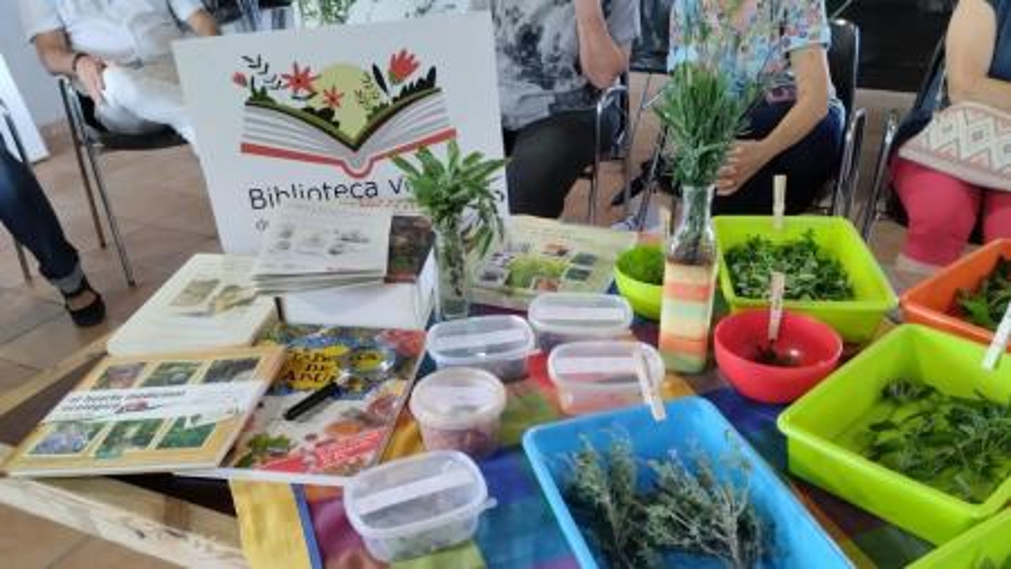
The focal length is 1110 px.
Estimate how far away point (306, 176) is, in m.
1.60
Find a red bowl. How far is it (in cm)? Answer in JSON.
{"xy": [791, 340], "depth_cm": 137.6}
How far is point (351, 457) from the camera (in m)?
1.26
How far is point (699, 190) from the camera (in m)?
1.28
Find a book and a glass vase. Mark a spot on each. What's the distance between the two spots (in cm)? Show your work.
Book: at (333, 419), depth ≈ 132.1 cm
Glass vase: at (688, 284), depth ≈ 132.3 cm
Gap across the image ≈ 45.2 cm
Depth gap = 132.3 − 132.1 = 0.2 cm
Distance = √(gap across the image² + depth gap²) = √(45.2² + 0.2²) = 45.2 cm
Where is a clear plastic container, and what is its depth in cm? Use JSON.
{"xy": [416, 504], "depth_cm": 116.3}
